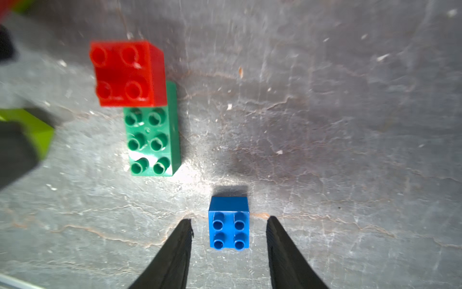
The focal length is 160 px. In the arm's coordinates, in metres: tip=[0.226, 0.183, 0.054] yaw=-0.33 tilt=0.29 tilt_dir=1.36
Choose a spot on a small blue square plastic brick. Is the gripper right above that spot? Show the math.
Small blue square plastic brick: at (228, 210)
Going straight down, the gripper lands at: (230, 198)
Error right in the image ~ -0.001 m
Error up in the image ~ -0.004 m
Image right, in the arm's axes = (cos(yaw), sin(yaw)) = (cos(-0.33), sin(-0.33)) = (0.946, -0.324)
Image up, in the arm's axes = (-sin(yaw), cos(yaw)) = (0.324, 0.946)
Move = error right * image right + error up * image up = -0.001 * (0.946, -0.324) + (-0.004) * (0.324, 0.946) = (-0.002, -0.003) m
Target = tip + move = (0.226, 0.183) + (-0.002, -0.003) = (0.224, 0.180) m
Distance to move = sqrt((-0.002)**2 + (-0.003)**2) = 0.004 m
Lined up (within 0.02 m)? 0.004 < 0.02, so yes
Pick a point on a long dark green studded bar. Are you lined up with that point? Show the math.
Long dark green studded bar: at (151, 123)
Going straight down, the gripper lands at: (230, 198)
Error right in the image ~ -0.053 m
Error up in the image ~ 0.058 m
Image right, in the arm's axes = (cos(yaw), sin(yaw)) = (cos(-0.33), sin(-0.33)) = (0.946, -0.324)
Image up, in the arm's axes = (-sin(yaw), cos(yaw)) = (0.324, 0.946)
Move = error right * image right + error up * image up = -0.053 * (0.946, -0.324) + 0.058 * (0.324, 0.946) = (-0.031, 0.072) m
Target = tip + move = (0.226, 0.183) + (-0.031, 0.072) = (0.195, 0.255) m
Distance to move = sqrt((-0.031)**2 + 0.072**2) = 0.078 m
Lined up (within 0.02 m)? 0.078 >= 0.02, so no
